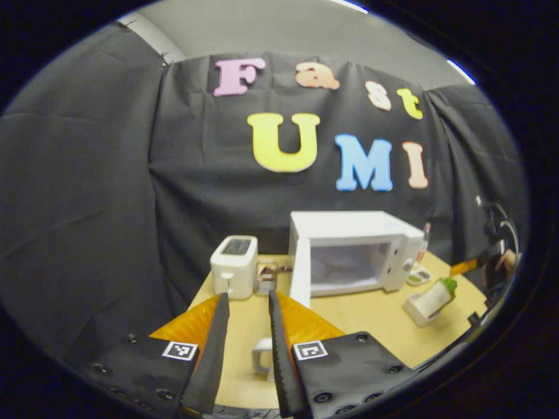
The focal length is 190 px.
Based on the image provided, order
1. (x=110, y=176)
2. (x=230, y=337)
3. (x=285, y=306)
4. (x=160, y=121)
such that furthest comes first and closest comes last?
1. (x=160, y=121)
2. (x=110, y=176)
3. (x=230, y=337)
4. (x=285, y=306)

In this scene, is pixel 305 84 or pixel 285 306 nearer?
pixel 285 306

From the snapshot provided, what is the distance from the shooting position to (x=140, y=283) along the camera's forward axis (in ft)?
1.97

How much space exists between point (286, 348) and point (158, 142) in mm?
953

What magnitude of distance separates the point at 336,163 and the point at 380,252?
0.52 metres

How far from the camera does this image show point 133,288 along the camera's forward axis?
1.788 feet

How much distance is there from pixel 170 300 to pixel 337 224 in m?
1.08

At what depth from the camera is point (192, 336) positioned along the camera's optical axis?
6.8 cm

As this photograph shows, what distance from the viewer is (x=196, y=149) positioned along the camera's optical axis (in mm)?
758

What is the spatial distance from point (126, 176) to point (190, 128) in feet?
1.31

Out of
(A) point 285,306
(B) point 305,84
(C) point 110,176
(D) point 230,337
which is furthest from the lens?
(B) point 305,84

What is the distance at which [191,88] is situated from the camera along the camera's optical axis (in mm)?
694

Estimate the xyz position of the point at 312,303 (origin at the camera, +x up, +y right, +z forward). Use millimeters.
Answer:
(-366, 130, 566)

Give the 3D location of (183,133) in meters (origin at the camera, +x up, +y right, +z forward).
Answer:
(0.419, -0.439, 0.729)

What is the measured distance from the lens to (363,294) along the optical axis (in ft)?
1.94

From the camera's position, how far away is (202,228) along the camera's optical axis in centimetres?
88.0

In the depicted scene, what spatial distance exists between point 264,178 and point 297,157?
19.3 cm

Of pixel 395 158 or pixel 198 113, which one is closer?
pixel 198 113

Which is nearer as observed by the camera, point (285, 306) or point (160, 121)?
point (285, 306)

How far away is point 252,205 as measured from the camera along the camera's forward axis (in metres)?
0.85

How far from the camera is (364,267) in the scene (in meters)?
0.70

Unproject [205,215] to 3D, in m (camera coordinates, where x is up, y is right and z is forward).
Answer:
(-0.033, -0.351, 0.840)

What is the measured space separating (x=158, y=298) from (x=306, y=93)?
4.797 feet
